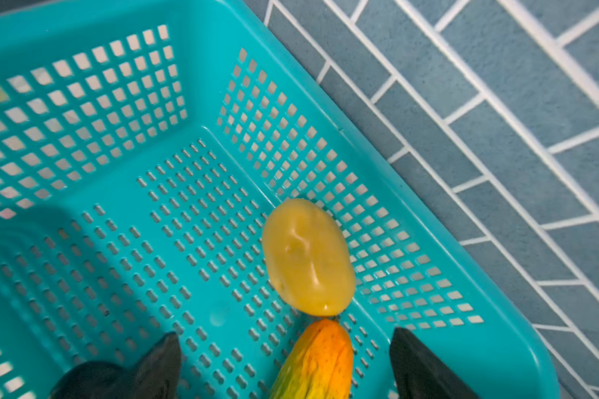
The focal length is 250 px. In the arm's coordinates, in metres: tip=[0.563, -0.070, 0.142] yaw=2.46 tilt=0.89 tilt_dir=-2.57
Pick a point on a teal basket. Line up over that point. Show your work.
Teal basket: pixel (134, 122)
Spot straight below the gripper: (226, 319)
Error right in the image ≈ -0.088 m
Error up in the image ≈ 0.139 m
Image right, in the arm's axes = (cos(yaw), sin(yaw)) = (cos(2.46), sin(2.46)) = (-0.777, 0.630)
Image up, in the arm's axes = (-sin(yaw), cos(yaw)) = (-0.630, -0.777)
Move = error right × image right + error up × image up = -0.088 × (-0.777, 0.630) + 0.139 × (-0.630, -0.777) = (-0.019, -0.163) m
Target = tip + move = (0.563, -0.070) + (-0.019, -0.163) = (0.544, -0.233) m
Distance to move = √((-0.019)² + (-0.163)²) = 0.164 m
Already lined up (within 0.02 m)? 0.164 ≥ 0.02, so no
